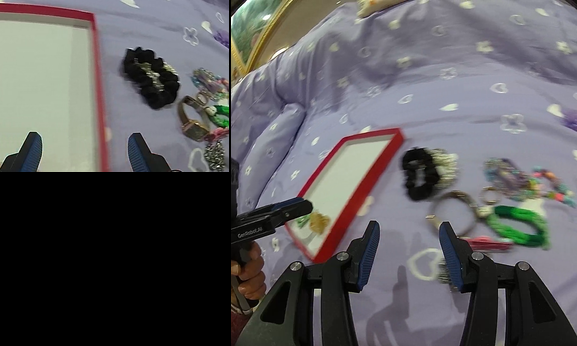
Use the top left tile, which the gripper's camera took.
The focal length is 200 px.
**Question:** length the black scrunchie at pixel x=151, y=77 please
Roughly is fine.
**Answer:** 9 centimeters

**Question:** what is distance of the watch at pixel x=191, y=122 to the camera
Roughly is fine.
**Answer:** 22 centimeters

**Question:** Distance of the red-rimmed white tray at pixel x=97, y=81 from the lens? Roughly is fine.
**Answer:** 21 centimeters

